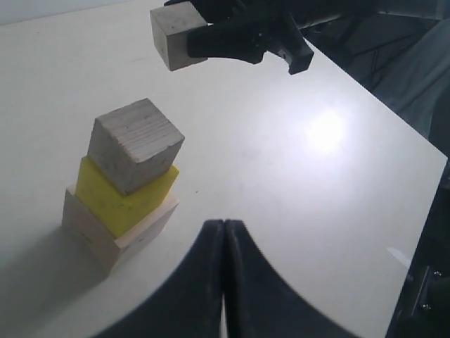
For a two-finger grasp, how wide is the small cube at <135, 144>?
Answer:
Approximately 6.7 centimeters.
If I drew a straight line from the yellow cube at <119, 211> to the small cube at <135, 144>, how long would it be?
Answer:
Around 6.8 centimeters, point to point.
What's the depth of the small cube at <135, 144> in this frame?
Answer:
The depth is 25.7 centimeters.
